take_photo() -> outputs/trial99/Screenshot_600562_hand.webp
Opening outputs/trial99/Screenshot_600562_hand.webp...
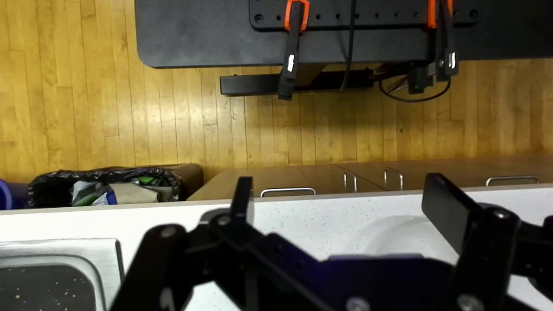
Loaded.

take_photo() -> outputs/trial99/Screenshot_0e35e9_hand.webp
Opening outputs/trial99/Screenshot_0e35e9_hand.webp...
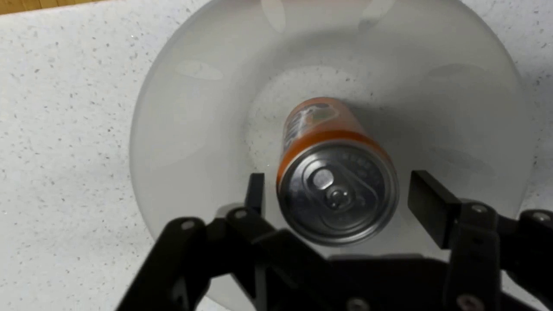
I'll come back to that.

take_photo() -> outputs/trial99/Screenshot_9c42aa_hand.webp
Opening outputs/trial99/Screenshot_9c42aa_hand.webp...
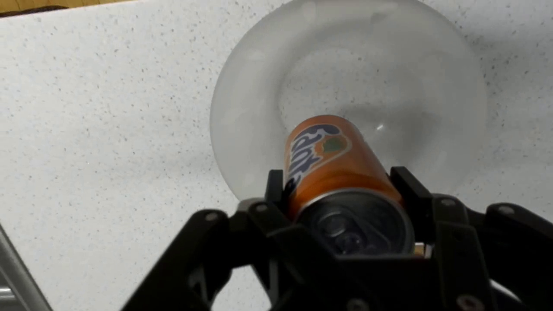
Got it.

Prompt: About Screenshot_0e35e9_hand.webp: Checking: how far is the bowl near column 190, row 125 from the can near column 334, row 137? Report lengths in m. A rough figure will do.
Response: It's about 0.09 metres.

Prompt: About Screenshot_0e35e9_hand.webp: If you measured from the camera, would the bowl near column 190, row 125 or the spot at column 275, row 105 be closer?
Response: The bowl near column 190, row 125 is closer.

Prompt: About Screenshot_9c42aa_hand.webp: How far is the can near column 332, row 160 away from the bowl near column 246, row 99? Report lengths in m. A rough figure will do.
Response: Approximately 0.12 metres.

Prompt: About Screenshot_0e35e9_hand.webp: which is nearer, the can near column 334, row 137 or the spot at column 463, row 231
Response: The spot at column 463, row 231 sits closer.

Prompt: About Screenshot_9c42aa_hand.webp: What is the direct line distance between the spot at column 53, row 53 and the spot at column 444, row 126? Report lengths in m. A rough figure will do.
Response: About 0.37 metres apart.

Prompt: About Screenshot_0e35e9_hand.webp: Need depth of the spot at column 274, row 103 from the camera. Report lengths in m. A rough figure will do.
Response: Approximately 0.24 metres.

